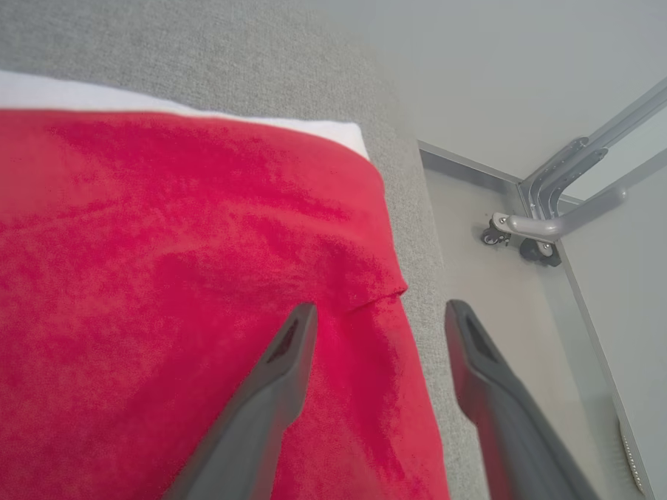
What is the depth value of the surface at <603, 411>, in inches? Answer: 27.1 in
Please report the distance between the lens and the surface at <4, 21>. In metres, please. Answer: 0.155 m
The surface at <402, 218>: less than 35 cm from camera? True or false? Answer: true
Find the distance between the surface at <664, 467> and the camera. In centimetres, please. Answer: 53.1 cm
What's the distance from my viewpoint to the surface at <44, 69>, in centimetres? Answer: 15.1 cm
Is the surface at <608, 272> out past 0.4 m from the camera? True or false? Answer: true
